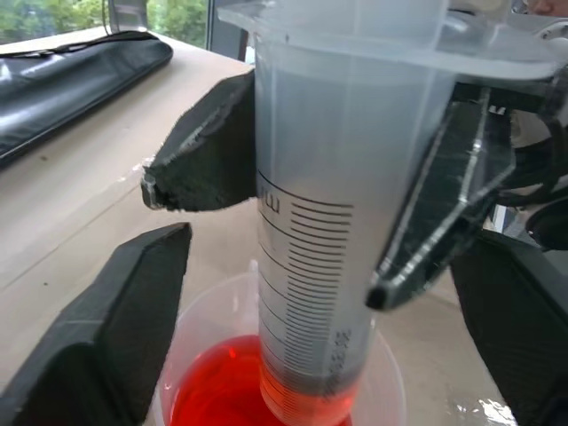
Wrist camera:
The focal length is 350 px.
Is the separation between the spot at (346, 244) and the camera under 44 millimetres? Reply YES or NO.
NO
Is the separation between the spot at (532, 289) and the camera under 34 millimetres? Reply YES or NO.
NO
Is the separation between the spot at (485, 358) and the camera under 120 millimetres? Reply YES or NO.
YES
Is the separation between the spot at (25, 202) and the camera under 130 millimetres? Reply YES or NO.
NO
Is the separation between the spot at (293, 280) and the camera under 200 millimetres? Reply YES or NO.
YES
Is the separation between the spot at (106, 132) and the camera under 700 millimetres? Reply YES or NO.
YES
